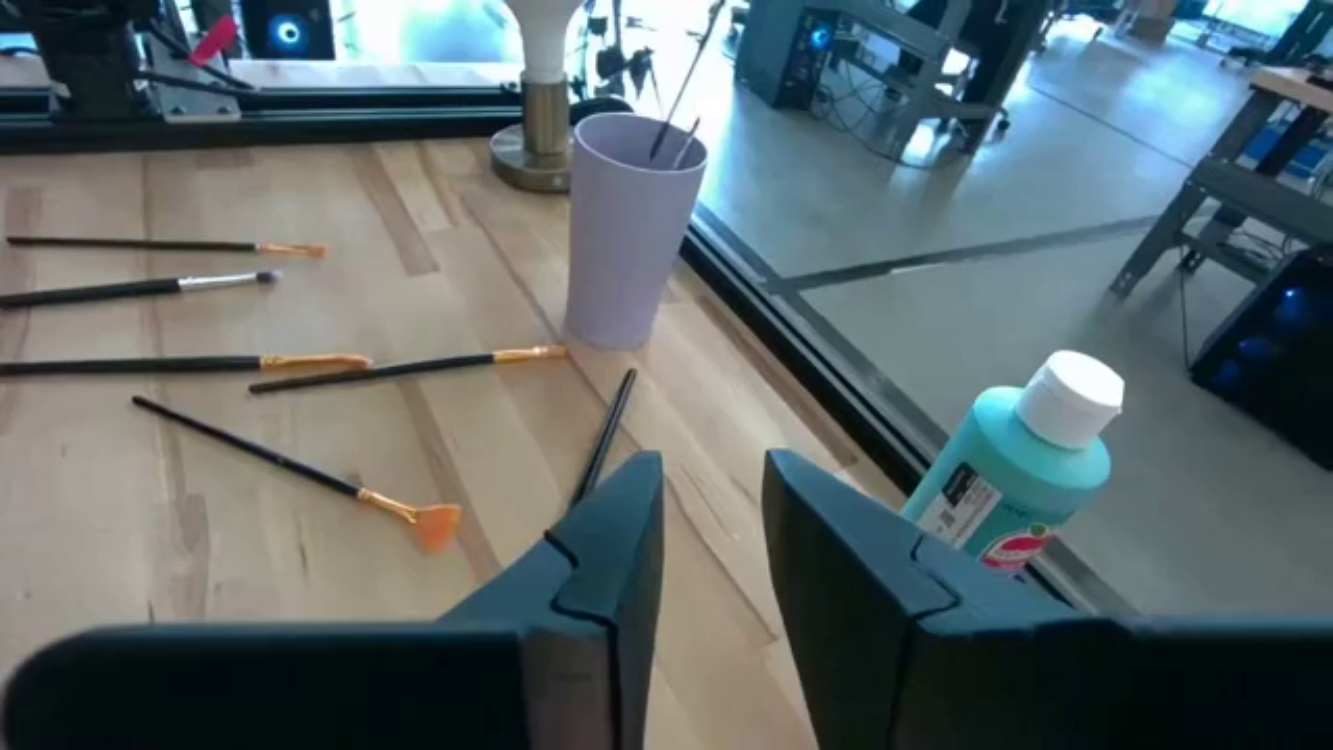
Query: What's the depth of the blue bottle near [1021, 469] in this frame? Use inches.
Result: 9
Query: Work out how long the lilac cup near [632, 196] is. Use inches.
Result: 6
Query: Tell me if the lilac cup near [632, 196] would slide into a 5 inches opening without touching the sides.
Result: yes
